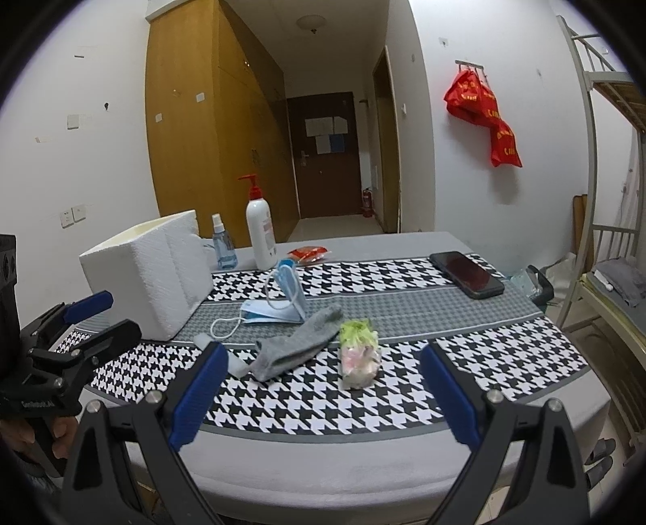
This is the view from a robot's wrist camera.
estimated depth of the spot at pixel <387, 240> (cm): 59.9
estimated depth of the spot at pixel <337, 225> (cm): 353.8
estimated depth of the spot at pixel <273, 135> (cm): 259.8
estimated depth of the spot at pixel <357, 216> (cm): 389.1
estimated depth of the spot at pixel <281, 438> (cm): 18.3
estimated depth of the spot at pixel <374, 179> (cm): 336.2
